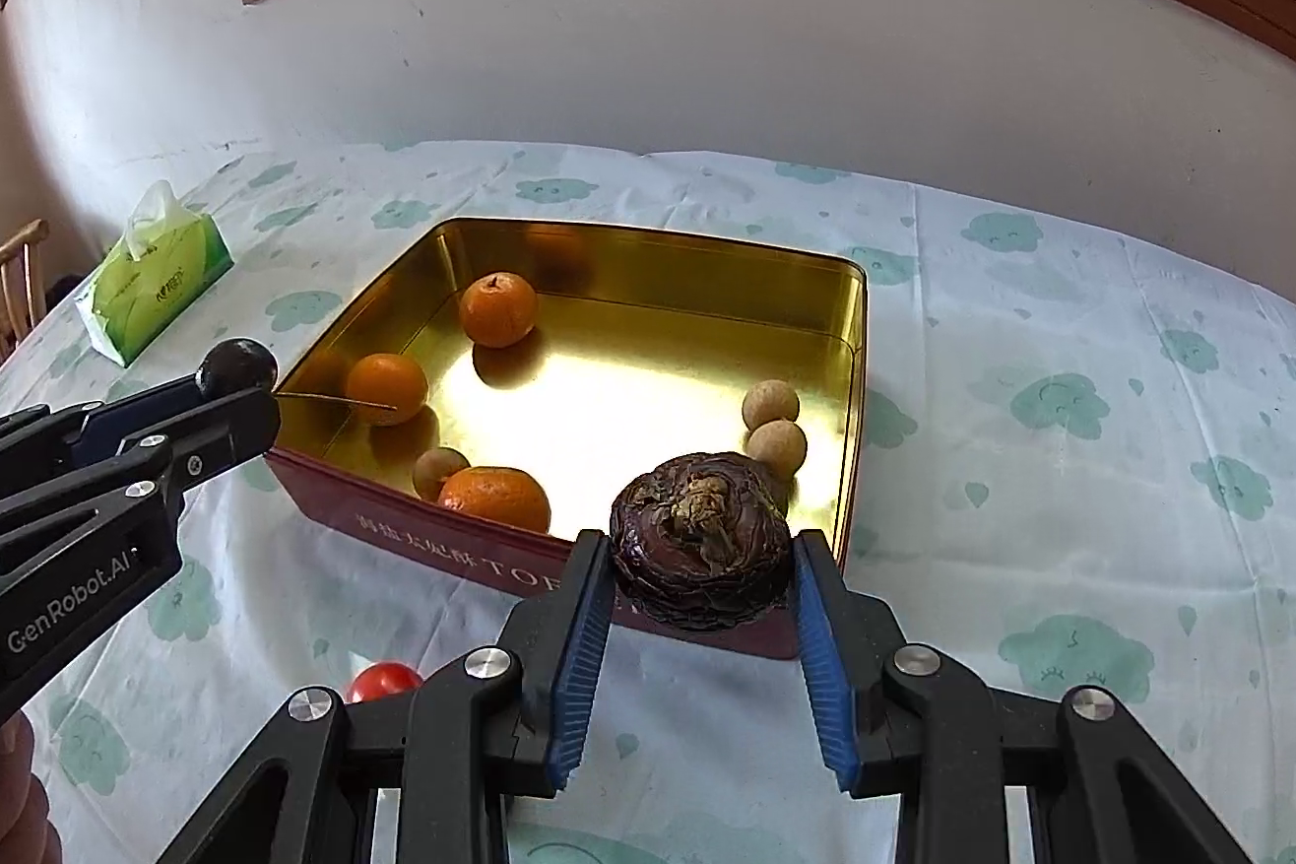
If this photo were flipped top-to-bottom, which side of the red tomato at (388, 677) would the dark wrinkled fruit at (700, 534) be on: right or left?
Right
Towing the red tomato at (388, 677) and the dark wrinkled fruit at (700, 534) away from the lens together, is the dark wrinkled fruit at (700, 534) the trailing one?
Yes
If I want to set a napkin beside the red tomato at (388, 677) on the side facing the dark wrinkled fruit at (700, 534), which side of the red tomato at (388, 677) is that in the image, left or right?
Right
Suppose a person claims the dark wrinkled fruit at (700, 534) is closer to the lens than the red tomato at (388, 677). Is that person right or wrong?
Right
